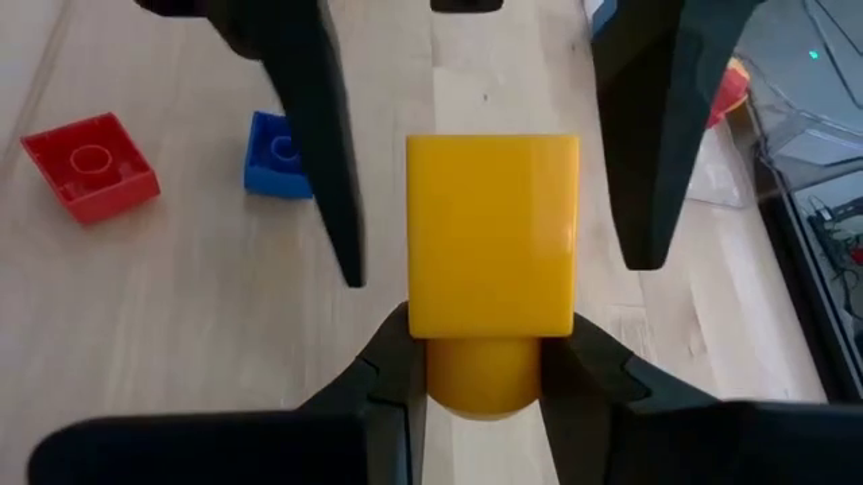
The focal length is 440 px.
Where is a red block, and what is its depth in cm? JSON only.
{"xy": [97, 173], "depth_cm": 16.5}
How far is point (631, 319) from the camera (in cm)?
27.1
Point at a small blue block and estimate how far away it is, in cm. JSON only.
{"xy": [274, 177], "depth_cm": 19.5}
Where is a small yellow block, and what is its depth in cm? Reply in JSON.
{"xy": [492, 183], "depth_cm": 7.8}
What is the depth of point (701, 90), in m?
0.092
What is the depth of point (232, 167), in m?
0.207
